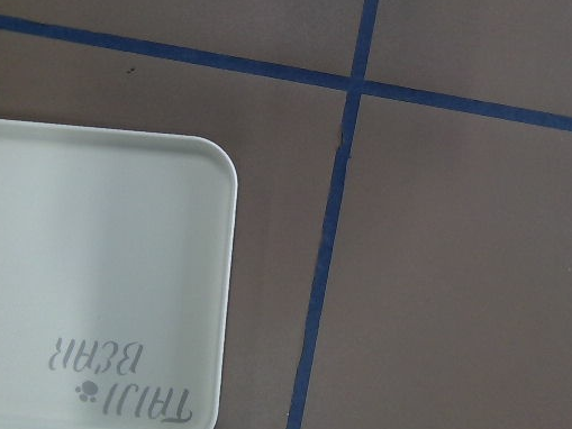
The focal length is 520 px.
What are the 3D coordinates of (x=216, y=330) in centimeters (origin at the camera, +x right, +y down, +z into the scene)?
(-5.0, 8.4, 37.3)

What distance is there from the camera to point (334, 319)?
374mm

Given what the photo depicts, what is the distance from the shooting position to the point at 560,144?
1.234ft

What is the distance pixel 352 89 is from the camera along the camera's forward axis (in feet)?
1.23

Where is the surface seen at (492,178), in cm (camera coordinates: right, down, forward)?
(15.0, -2.6, 37.6)

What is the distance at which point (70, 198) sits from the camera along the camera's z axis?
37.3 centimetres

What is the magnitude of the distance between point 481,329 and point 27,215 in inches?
13.28

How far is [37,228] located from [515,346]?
355 millimetres

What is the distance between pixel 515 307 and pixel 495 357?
0.04 meters

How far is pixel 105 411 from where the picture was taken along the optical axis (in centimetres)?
37.2

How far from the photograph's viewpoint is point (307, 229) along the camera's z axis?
0.37m

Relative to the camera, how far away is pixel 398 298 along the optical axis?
0.37 metres

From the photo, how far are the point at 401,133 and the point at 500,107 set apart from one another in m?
0.07

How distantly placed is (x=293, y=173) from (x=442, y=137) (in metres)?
0.11

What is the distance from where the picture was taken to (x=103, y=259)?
0.37 meters

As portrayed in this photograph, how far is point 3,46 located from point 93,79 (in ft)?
0.22

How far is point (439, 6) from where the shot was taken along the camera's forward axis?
377 millimetres

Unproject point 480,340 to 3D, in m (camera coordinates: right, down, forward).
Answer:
(0.142, 0.092, 0.375)
